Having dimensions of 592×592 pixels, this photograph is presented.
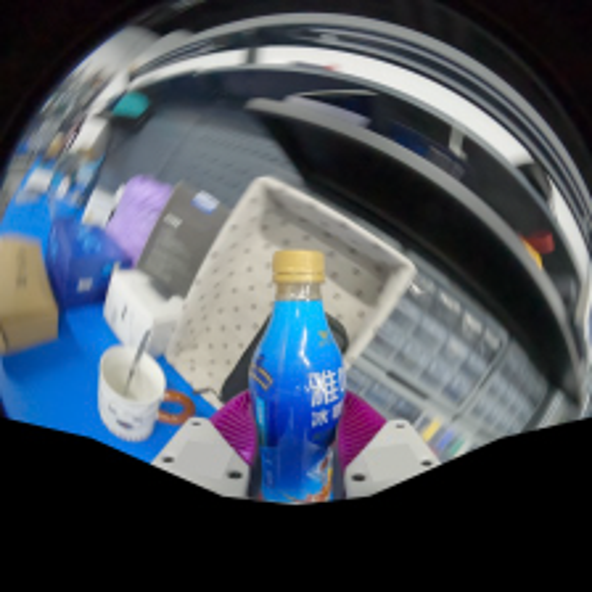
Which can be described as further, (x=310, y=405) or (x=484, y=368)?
(x=484, y=368)

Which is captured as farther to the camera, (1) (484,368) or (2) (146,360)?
(1) (484,368)

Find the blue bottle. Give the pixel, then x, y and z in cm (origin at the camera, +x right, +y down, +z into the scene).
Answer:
(299, 384), at (0.1, 4.0, 9.7)

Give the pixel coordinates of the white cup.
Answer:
[130, 397]

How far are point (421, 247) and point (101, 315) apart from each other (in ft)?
2.191

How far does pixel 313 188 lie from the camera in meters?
0.506

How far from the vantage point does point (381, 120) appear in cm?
34.5

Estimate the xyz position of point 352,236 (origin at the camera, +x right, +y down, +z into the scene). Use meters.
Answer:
(0.072, -0.076, 0.290)

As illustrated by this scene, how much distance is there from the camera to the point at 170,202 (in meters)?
0.356

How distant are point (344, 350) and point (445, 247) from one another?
0.270 metres

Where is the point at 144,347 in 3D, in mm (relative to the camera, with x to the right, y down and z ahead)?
(-176, 61, 217)

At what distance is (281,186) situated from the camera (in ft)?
0.952

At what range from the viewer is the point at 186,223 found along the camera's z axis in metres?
0.370

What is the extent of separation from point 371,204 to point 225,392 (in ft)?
1.440

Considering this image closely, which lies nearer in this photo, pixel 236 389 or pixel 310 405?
pixel 310 405

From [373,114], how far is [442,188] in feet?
0.763

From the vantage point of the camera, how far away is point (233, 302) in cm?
39.6

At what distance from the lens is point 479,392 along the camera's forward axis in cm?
29.6

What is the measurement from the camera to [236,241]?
34.1 centimetres
